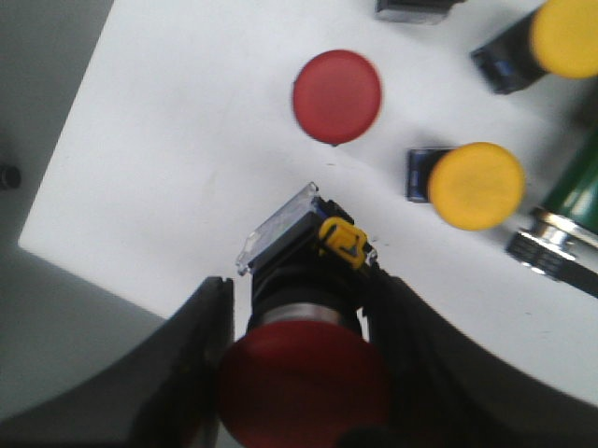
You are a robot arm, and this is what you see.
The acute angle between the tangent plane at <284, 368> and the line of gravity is 77°.
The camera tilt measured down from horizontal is 77°.
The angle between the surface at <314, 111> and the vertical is 89°.
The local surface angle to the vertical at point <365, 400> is 62°.
